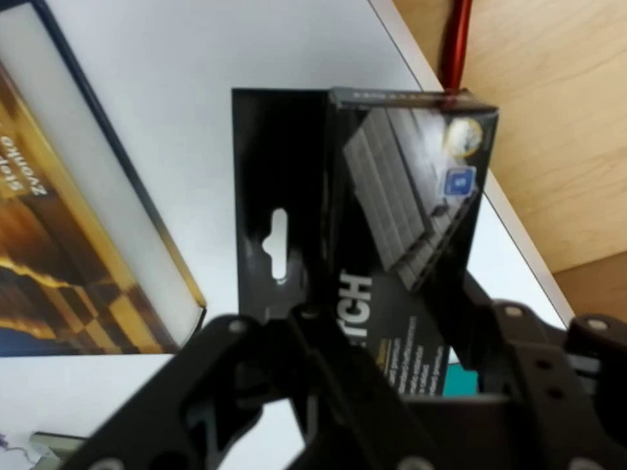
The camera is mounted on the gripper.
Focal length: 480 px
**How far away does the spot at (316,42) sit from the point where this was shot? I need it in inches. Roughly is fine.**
8

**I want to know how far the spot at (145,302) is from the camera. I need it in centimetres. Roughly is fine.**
25

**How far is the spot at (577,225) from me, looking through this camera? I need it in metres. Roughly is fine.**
0.39

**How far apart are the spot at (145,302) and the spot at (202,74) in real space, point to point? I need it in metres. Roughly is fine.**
0.12

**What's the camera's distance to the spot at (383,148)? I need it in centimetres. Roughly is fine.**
12

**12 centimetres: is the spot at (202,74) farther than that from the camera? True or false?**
True.

